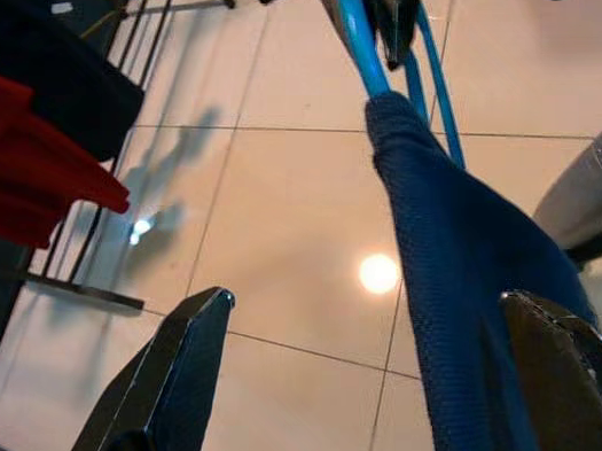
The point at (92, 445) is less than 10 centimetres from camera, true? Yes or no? yes
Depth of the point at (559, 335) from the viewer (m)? 0.084 metres
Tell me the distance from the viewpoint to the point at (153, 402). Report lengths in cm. 7.3 centimetres
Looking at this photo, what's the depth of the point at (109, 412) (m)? 0.073 metres
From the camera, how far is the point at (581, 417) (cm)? 7.5 centimetres
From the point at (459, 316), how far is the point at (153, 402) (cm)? 7.3 centimetres
